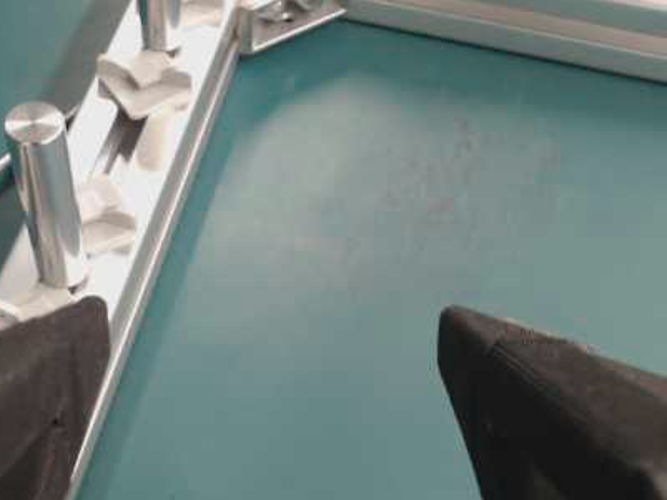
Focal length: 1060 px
<question>please estimate depth for pixel (320,349)
A. 0.39 metres
B. 0.28 metres</question>
<answer>B</answer>
<question>Taking depth into account, what's the distance between pixel (632,138) and pixel (326,250)?
A. 0.23 metres
B. 0.11 metres</question>
<answer>B</answer>
<question>depth from camera for pixel (632,138)
A. 0.13 metres
B. 0.21 metres
C. 0.34 metres</question>
<answer>C</answer>
<question>Quick one: depth of pixel (396,485)?
A. 0.26 metres
B. 0.14 metres</question>
<answer>A</answer>
<question>For this image, determine the depth of pixel (434,254).
A. 0.45 metres
B. 0.30 metres</question>
<answer>B</answer>
